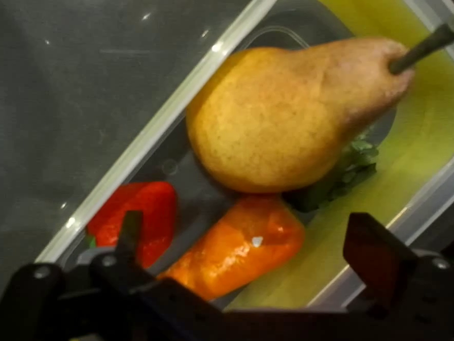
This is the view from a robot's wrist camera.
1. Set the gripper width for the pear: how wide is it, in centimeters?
5.4 centimeters wide.
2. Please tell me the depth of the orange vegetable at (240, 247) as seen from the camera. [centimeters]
About 18.5 centimeters from the camera.
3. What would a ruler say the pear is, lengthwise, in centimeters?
Around 8.2 centimeters long.
